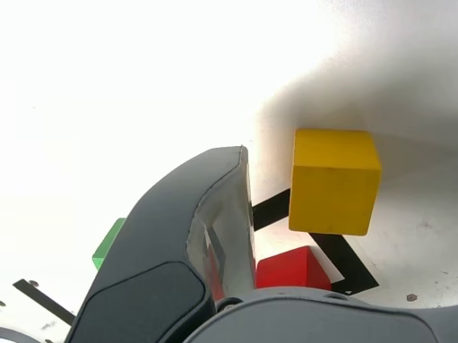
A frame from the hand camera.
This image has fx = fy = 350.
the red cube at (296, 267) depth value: 23.0 centimetres
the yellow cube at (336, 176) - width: 3.9 centimetres
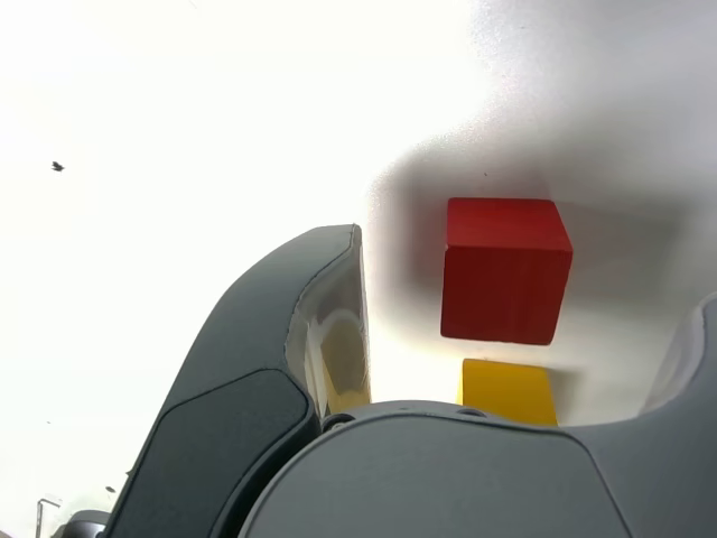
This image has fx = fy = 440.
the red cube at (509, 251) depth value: 14.1 centimetres
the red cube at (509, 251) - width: 3.9 centimetres
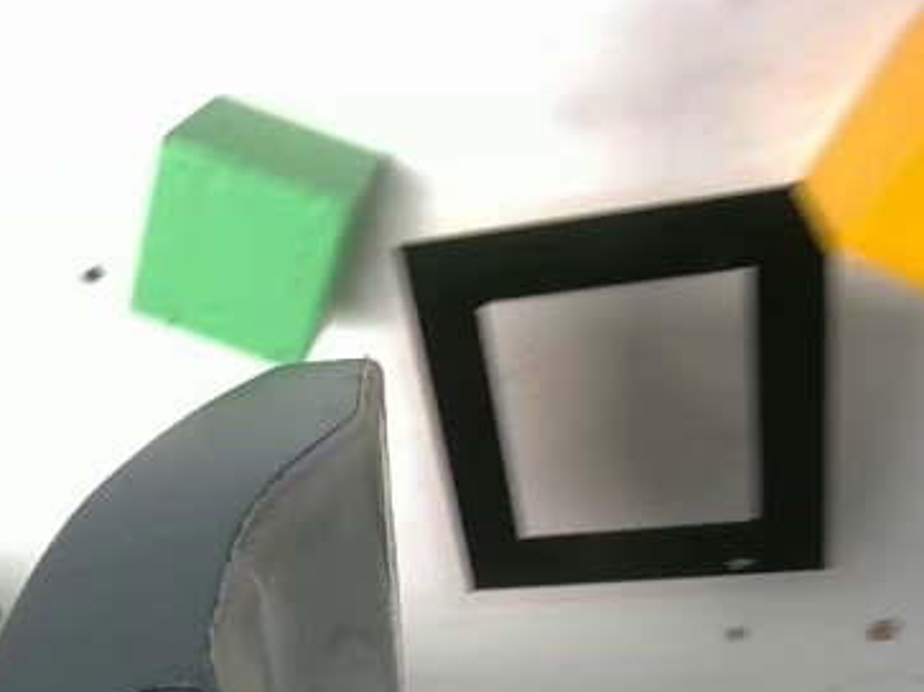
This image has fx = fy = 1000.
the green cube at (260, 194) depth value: 19.5 centimetres
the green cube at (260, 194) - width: 4.0 centimetres
